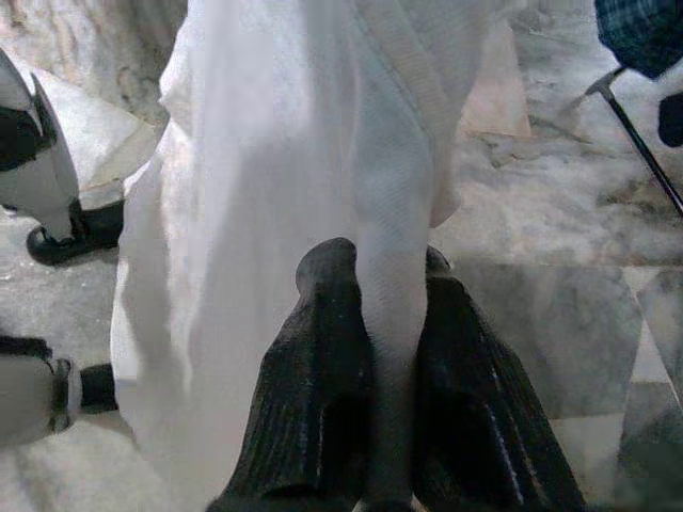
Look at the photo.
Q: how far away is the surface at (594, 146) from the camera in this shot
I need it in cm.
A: 99.9 centimeters
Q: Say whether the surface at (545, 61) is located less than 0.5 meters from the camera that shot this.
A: No
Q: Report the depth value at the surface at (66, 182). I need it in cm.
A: 48.0 centimeters
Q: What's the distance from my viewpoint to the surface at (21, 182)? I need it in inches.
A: 16.5 inches
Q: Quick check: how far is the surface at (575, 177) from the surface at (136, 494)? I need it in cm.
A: 102.2 centimeters
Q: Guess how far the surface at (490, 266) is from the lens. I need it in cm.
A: 85.7 centimeters
